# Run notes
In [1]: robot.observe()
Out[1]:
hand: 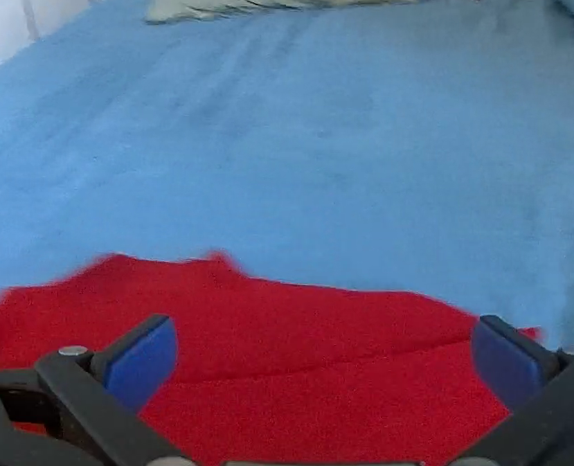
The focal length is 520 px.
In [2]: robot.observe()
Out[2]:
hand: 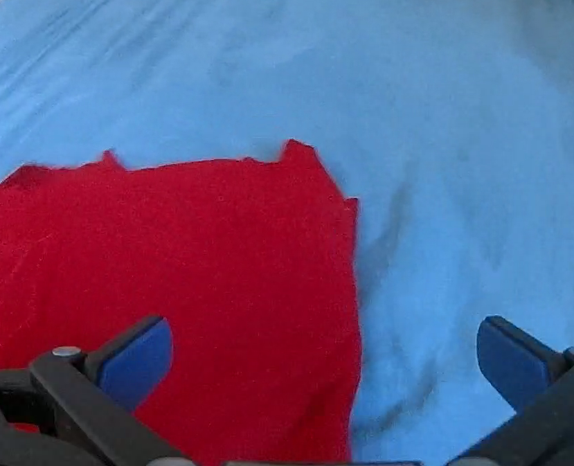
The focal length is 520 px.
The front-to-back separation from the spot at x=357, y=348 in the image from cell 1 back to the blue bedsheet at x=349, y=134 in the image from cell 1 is 212 millimetres.
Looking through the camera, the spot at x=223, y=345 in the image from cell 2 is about 226 millimetres away.
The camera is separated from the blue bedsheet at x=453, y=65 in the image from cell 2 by 366 millimetres.
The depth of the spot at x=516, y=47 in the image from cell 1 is 625 millimetres.
